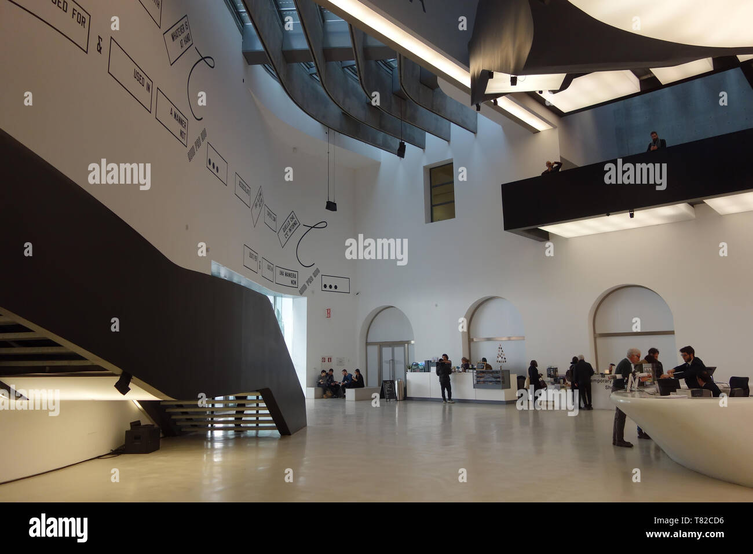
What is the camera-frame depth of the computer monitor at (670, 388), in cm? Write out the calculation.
Edge pixels: (658, 386), (680, 386)
Actual size across the line of sight: about 23.7 cm
Size in the image = 680 - 658 = 22 px
Focal length: about 510 px
Depth = focal length * actual size / size in the image = 510 * 23.7 / 22 = 549.4 cm
